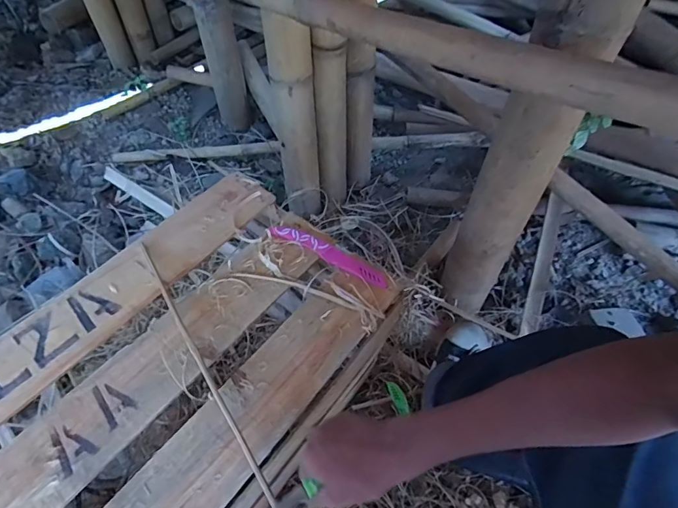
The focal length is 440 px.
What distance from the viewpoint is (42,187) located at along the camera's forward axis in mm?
1207

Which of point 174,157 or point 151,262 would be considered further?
point 174,157

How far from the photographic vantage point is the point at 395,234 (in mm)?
1091

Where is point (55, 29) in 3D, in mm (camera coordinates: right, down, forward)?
(-1030, -817, 1574)

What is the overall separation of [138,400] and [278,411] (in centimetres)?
15.9

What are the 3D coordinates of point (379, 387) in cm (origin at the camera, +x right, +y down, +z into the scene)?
(7.8, 25.8, 85.2)

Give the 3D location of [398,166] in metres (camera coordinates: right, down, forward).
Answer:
(0.175, -0.260, 1.304)

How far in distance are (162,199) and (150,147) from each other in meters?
0.41

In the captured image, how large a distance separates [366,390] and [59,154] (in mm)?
1117

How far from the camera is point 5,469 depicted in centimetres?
44.5

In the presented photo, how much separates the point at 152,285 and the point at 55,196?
2.757ft

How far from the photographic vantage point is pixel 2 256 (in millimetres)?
1070

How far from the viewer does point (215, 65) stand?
4.051 feet

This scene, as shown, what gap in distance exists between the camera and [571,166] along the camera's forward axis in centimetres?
116.3

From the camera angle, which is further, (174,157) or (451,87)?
(174,157)

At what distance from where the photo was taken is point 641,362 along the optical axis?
1.179ft

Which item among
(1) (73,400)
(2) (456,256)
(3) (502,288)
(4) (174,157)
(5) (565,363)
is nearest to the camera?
(5) (565,363)

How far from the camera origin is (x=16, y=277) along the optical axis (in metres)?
1.04

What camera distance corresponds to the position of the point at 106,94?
1393 mm

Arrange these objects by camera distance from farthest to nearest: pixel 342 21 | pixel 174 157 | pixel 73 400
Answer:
pixel 174 157 > pixel 342 21 > pixel 73 400

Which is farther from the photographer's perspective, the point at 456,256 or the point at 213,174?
the point at 213,174

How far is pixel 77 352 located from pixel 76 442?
0.355ft

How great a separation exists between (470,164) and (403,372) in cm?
68.7
